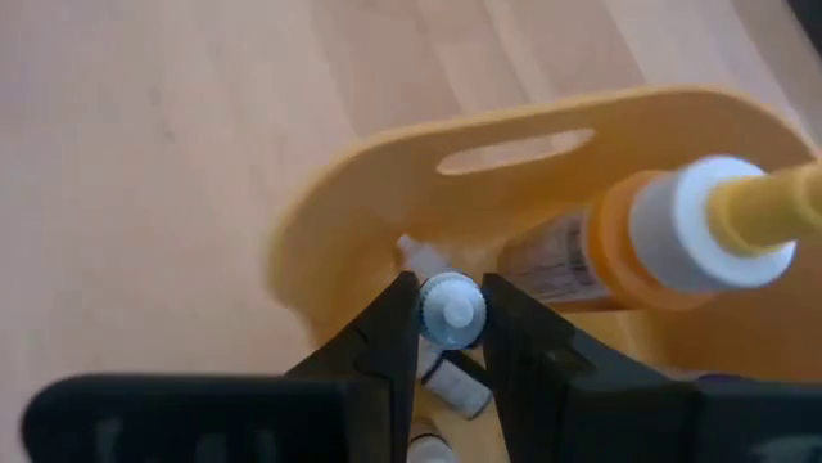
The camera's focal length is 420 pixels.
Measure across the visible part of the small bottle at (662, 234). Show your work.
Actual size ≈ 3.3 cm
Edge pixels: (649, 171), (679, 308)
Apparent size = sqrt((679 - 649)^2 + (308 - 171)^2) = 140 px
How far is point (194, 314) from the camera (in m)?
0.158
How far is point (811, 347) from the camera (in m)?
0.115
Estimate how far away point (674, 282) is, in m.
0.089
